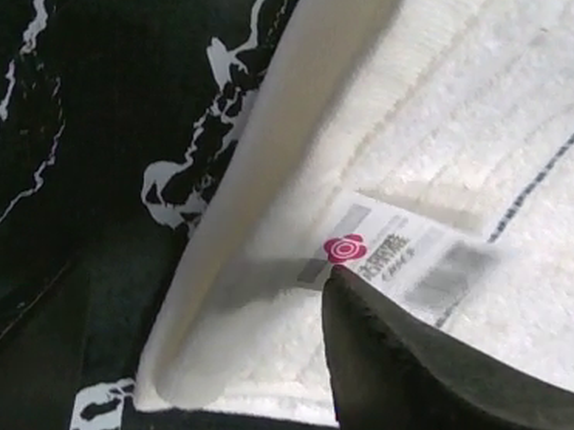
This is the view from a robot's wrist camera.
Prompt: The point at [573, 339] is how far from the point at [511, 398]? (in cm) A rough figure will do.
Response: It comes to 13 cm.

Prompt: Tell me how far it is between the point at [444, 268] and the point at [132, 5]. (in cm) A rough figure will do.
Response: 9 cm

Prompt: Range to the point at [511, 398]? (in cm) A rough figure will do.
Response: Close to 8 cm.

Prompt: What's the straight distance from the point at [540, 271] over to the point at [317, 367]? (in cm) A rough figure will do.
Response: It's about 6 cm.

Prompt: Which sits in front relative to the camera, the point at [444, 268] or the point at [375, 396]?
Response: Going with the point at [375, 396].

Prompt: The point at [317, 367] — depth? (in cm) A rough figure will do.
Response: About 18 cm from the camera.

